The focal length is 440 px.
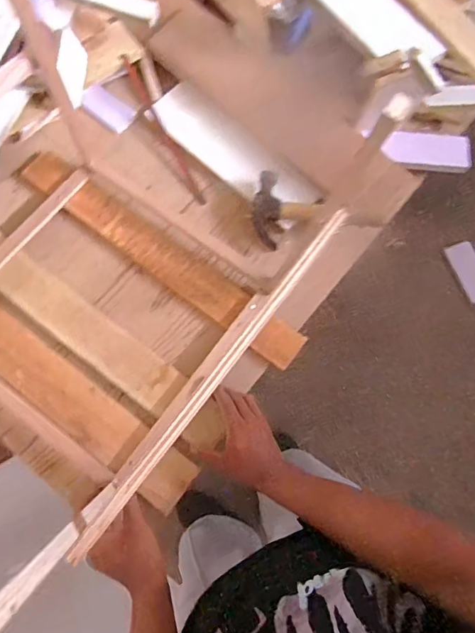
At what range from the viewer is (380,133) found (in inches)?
30.43

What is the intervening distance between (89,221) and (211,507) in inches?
19.55

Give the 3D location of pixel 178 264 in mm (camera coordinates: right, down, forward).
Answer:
(-98, -85, 723)

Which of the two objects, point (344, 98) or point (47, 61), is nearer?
point (47, 61)

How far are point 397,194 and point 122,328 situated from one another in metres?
0.520

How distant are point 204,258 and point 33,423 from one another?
0.363 meters

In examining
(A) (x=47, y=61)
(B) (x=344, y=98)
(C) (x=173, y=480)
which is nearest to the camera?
(C) (x=173, y=480)

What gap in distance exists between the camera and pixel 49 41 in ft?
2.281

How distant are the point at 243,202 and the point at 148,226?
6.76 inches

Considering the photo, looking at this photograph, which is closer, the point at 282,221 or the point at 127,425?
the point at 127,425

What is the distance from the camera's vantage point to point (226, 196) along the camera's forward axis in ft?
2.555

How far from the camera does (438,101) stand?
0.814 metres

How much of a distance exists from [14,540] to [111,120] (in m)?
0.956

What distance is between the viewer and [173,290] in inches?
28.20

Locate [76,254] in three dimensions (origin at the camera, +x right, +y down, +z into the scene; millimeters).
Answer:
(-266, -102, 712)

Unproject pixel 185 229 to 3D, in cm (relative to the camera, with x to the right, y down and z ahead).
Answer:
(-8.7, -14.3, 72.7)

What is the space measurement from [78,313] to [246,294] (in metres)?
0.267

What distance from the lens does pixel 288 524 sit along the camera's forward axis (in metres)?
0.603

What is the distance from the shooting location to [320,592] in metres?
0.411

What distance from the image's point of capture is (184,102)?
0.789 meters

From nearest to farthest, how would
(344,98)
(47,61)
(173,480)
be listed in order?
(173,480)
(47,61)
(344,98)

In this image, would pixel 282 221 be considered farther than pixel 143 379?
Yes

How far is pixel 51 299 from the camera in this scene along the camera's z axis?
2.229ft
